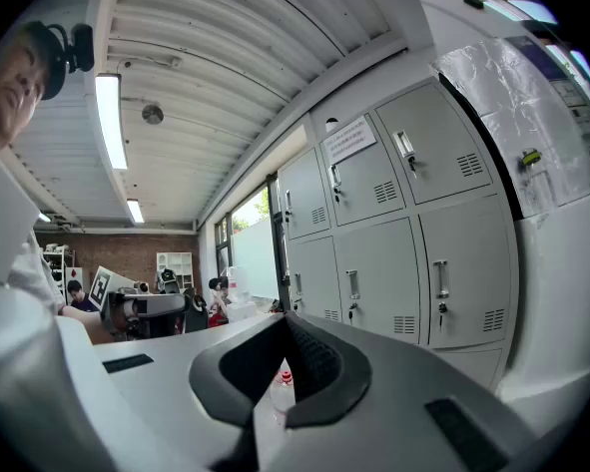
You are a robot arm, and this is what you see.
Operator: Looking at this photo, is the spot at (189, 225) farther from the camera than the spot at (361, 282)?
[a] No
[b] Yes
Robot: b
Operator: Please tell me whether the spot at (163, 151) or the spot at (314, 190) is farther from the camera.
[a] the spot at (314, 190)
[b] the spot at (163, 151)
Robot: b
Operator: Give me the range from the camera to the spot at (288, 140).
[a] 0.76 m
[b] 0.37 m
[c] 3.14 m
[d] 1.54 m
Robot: d
